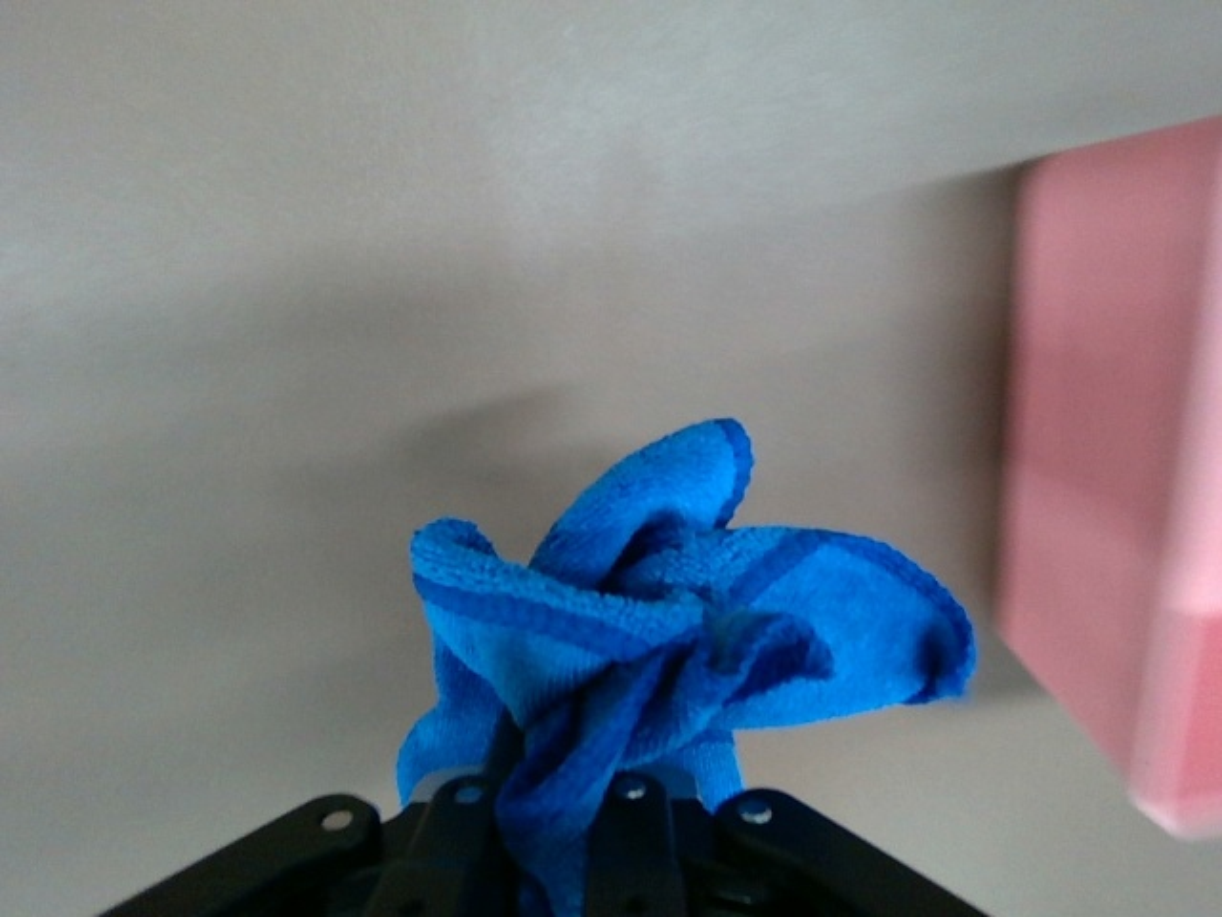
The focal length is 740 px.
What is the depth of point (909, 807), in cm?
36.4
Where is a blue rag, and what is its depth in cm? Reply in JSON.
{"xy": [669, 593], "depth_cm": 12.5}
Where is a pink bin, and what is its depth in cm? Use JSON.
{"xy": [1125, 478], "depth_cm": 24.3}
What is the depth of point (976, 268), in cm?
27.7
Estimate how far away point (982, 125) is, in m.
0.259
